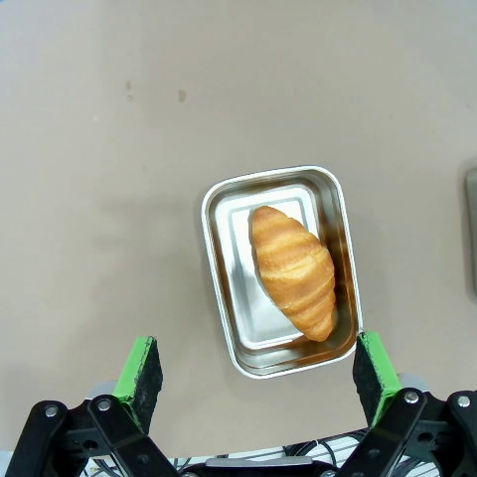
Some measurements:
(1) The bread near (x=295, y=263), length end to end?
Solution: 130 millimetres.
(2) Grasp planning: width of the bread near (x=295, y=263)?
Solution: 67 millimetres.
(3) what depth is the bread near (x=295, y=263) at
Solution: 321 millimetres.
